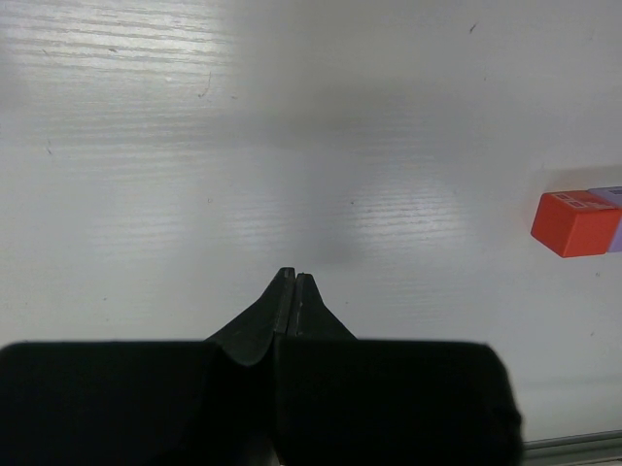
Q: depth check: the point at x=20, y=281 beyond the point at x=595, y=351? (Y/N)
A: N
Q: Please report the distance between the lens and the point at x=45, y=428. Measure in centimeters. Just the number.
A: 3.0
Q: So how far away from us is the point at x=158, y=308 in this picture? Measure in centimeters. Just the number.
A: 23.1
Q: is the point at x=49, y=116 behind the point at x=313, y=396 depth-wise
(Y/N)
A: Y
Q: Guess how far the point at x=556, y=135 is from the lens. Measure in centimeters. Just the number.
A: 21.6
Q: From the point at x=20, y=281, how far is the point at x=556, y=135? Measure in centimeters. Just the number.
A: 31.3
